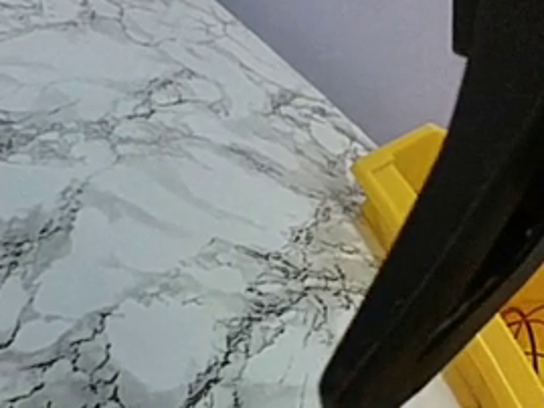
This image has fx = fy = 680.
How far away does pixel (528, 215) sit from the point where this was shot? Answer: Close to 0.11 meters.
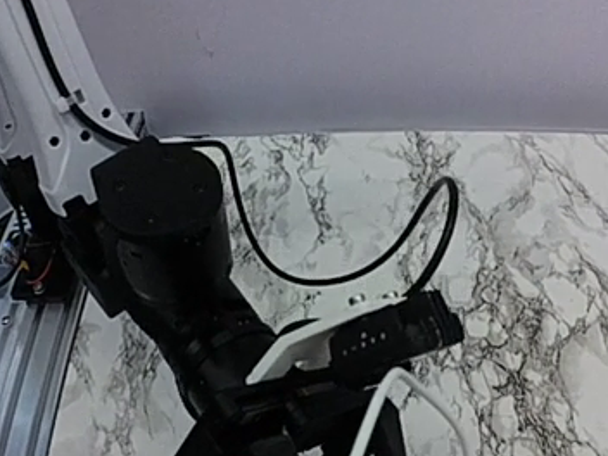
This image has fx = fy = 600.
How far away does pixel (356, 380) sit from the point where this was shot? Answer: Close to 0.24 meters.
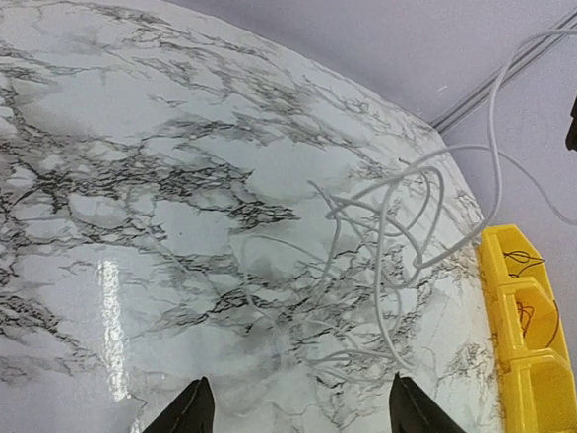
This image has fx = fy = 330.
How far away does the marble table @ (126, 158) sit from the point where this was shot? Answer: Close to 0.22 meters.
